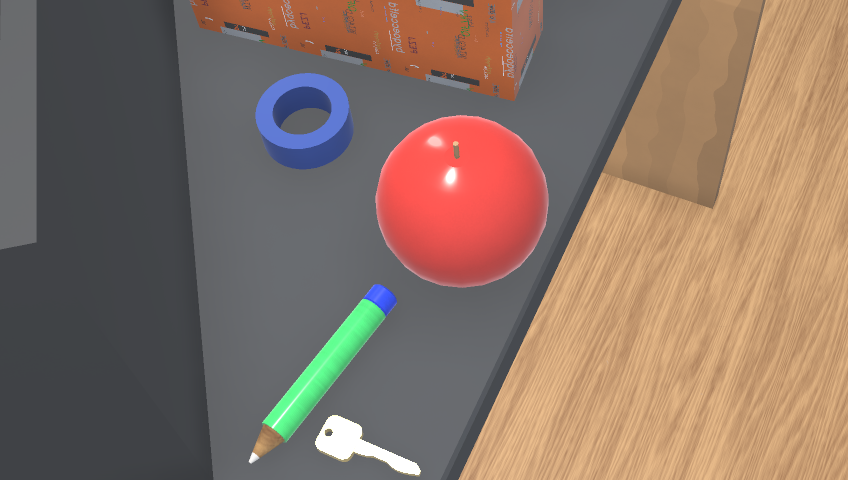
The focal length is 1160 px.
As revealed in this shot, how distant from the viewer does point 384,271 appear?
0.58 metres

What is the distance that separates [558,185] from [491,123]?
0.07 m

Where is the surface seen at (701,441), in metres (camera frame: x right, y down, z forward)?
(0.299, 0.217, 1.244)

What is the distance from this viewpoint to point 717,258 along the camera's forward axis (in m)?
1.36

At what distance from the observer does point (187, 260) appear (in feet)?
1.89

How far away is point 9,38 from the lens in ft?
1.28

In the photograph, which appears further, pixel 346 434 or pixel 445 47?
pixel 445 47

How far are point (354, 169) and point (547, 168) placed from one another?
0.10 m

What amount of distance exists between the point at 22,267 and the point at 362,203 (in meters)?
0.27

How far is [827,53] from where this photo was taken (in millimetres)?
1494

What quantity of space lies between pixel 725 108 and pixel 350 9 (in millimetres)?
712

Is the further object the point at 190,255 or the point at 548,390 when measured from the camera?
the point at 548,390

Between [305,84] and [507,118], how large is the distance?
0.364ft

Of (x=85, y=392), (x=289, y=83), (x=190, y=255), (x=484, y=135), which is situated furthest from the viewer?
(x=289, y=83)

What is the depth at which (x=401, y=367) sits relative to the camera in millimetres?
557

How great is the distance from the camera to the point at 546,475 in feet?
4.07

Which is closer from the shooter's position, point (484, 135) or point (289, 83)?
point (484, 135)

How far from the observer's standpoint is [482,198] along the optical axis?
1.696 ft

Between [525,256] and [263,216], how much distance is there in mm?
148

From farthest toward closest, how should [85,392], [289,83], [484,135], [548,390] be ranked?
[548,390] > [289,83] > [484,135] > [85,392]

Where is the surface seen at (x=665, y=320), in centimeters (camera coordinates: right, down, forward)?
(27.6, 9.2, 132.1)

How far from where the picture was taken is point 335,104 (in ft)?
2.02

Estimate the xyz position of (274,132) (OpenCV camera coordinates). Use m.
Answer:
(-0.079, -0.057, 0.611)
